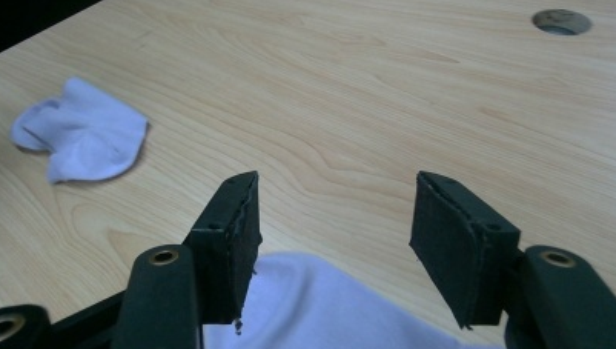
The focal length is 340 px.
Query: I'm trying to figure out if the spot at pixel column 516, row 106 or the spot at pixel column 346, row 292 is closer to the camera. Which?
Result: The spot at pixel column 346, row 292
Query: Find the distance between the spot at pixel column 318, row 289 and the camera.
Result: About 0.181 metres
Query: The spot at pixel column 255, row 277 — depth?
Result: About 0.187 metres
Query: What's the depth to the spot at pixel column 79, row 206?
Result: About 0.241 metres
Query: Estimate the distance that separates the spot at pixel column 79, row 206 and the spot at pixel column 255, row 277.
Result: About 0.151 metres
